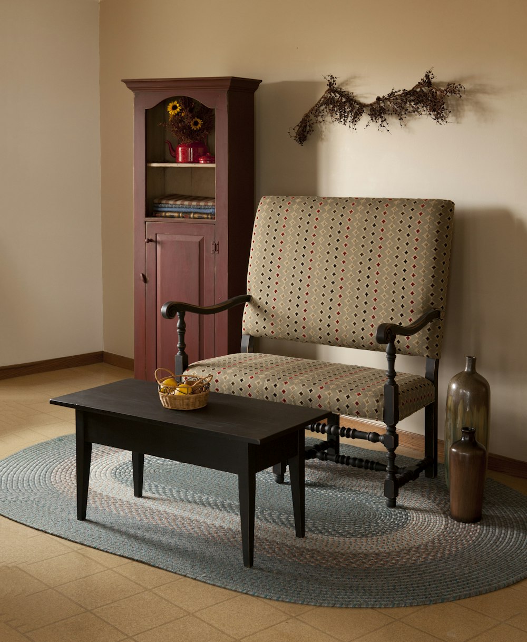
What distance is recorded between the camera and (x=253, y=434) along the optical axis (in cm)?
265

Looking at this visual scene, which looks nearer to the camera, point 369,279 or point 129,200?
point 369,279

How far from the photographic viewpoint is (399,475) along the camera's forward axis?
3396 mm

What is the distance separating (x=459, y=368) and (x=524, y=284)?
529mm

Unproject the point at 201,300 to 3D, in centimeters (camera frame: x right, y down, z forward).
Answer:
(-35, -12, 450)

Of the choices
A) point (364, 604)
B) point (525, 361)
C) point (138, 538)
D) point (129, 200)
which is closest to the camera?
point (364, 604)

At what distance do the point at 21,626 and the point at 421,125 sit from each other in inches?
110

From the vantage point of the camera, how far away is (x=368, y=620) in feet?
7.96

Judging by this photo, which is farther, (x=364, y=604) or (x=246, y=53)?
(x=246, y=53)

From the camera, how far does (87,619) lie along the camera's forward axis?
241 centimetres

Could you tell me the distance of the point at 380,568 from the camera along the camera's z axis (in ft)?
9.00

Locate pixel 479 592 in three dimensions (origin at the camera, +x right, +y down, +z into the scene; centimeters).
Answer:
(70, 88, 259)

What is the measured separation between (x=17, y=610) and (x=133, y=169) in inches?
124

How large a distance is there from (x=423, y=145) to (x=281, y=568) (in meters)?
2.16

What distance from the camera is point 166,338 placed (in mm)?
4680

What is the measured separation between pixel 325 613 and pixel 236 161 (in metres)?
2.64

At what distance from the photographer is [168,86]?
440 centimetres

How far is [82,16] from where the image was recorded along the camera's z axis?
5590 millimetres

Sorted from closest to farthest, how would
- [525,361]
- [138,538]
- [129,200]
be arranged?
[138,538] < [525,361] < [129,200]

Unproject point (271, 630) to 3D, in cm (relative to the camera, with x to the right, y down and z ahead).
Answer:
(2, 91, 236)

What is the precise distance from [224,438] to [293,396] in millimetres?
659

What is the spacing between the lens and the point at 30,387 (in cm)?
523

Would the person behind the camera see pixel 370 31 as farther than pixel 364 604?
Yes
